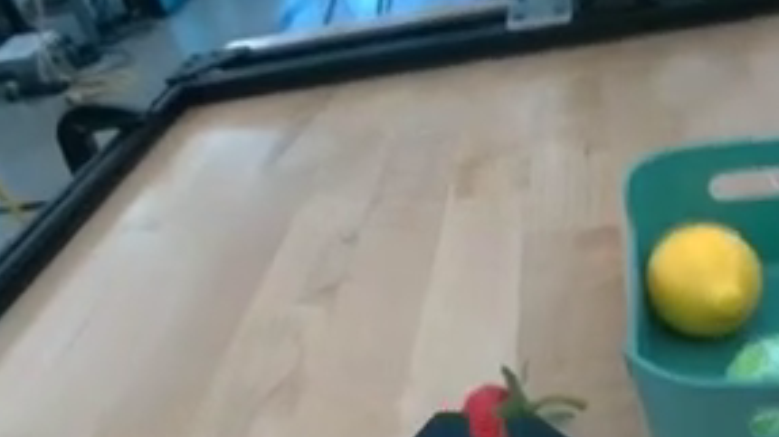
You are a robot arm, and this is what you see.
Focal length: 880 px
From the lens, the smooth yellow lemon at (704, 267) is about 32 centimetres away.
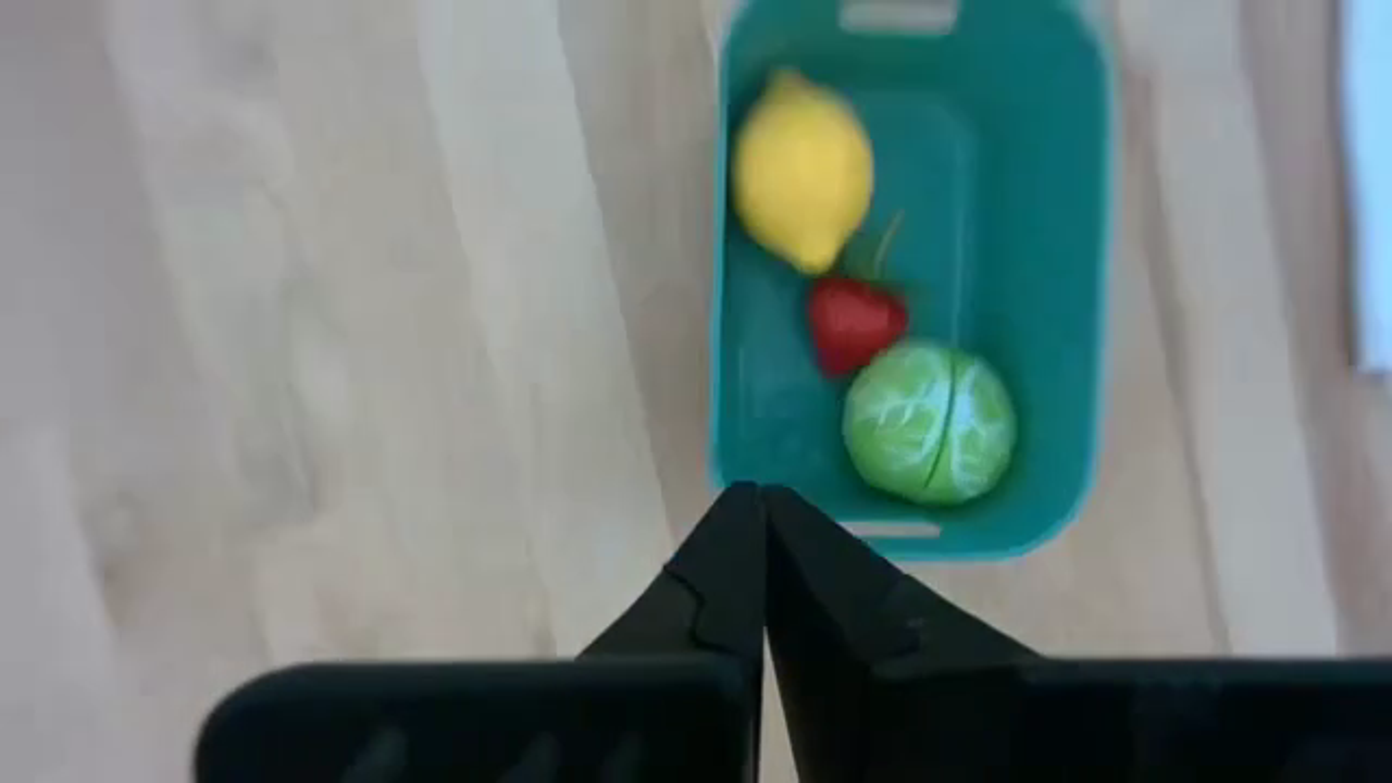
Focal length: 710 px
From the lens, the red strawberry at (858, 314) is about 21 centimetres away.
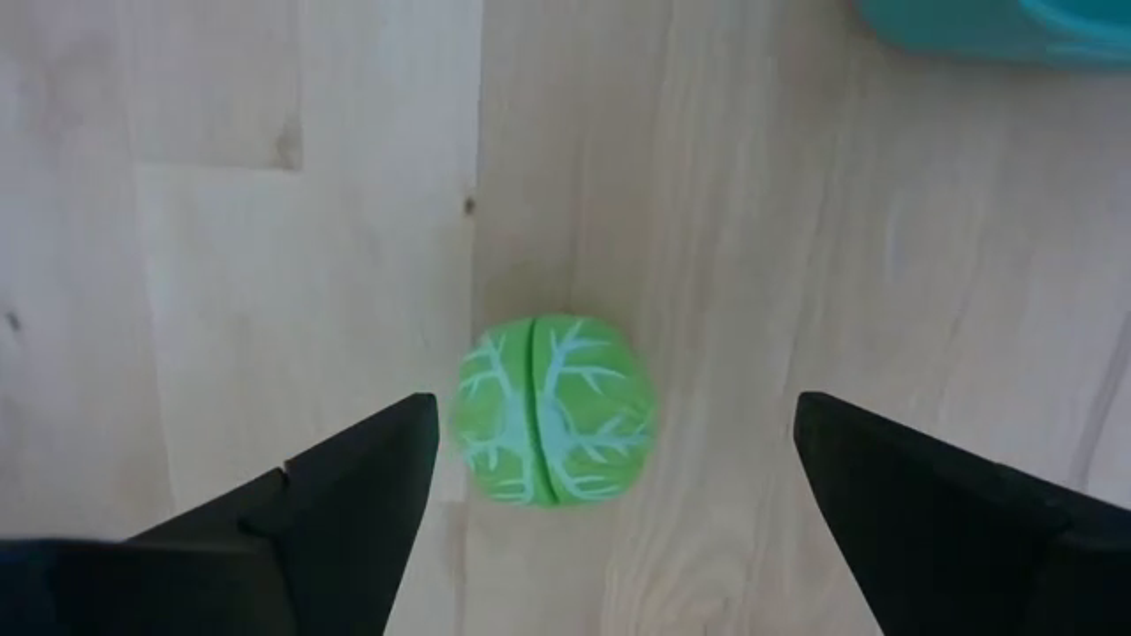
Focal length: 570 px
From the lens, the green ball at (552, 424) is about 13 centimetres away.
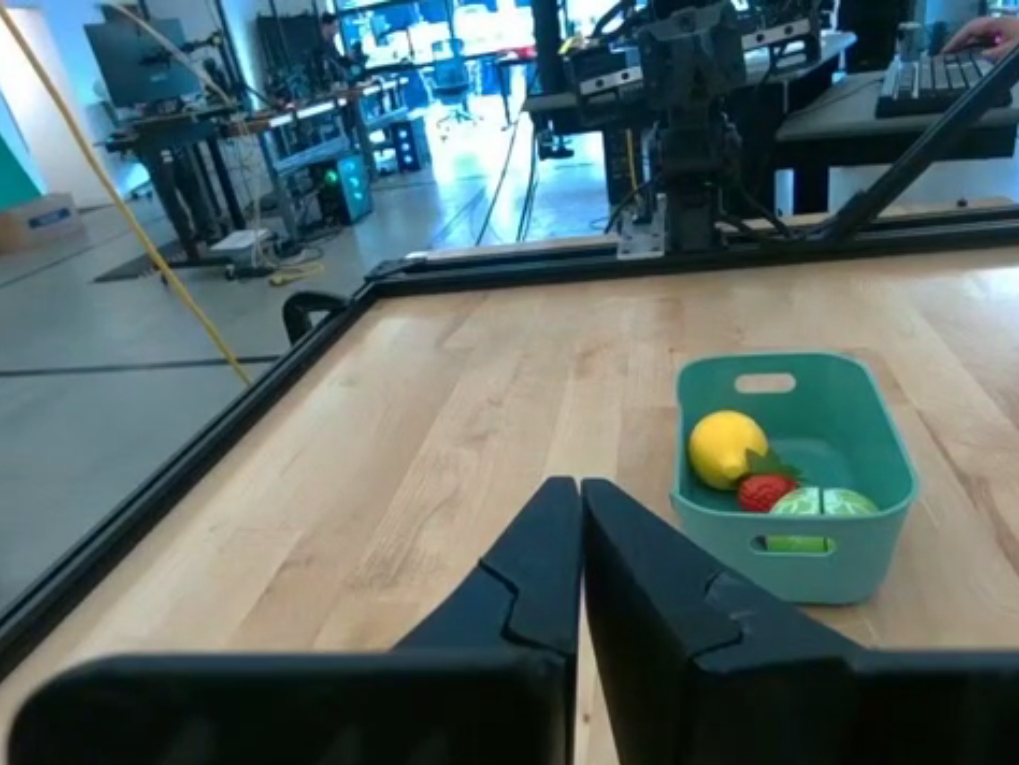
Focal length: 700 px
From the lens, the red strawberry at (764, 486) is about 34 centimetres away.
